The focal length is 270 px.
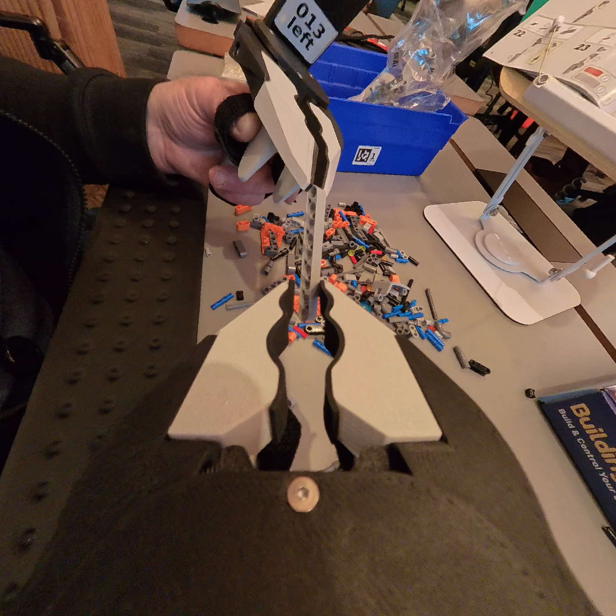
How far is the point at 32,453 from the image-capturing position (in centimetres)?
15.7

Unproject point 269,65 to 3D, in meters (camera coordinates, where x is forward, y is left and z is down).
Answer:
(0.164, 0.024, -0.147)

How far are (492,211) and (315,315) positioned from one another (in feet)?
1.435

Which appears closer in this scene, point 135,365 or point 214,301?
point 135,365

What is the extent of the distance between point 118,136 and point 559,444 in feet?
1.656

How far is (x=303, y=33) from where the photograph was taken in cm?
20.6

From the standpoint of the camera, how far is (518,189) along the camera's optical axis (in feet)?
1.840

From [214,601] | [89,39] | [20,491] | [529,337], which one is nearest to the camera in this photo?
[214,601]

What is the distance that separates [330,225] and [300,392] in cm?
21.9

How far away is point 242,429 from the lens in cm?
6.5

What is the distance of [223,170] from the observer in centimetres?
21.7

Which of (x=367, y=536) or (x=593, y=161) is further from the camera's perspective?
(x=593, y=161)

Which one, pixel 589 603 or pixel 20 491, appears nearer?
pixel 589 603

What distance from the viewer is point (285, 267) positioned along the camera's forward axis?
304 millimetres

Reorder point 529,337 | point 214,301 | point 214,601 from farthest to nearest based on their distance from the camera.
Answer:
point 529,337
point 214,301
point 214,601

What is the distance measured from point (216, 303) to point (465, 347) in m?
0.272

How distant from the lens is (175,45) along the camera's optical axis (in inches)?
91.71

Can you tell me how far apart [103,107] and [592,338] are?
607mm

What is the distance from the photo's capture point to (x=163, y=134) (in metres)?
0.237

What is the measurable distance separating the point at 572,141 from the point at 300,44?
29.3 centimetres

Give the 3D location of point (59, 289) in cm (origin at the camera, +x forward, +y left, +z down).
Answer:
(23.2, 21.6, -1.6)

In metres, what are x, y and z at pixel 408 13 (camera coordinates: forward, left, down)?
(3.881, -1.436, -4.208)

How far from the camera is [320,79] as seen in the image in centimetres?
48.6
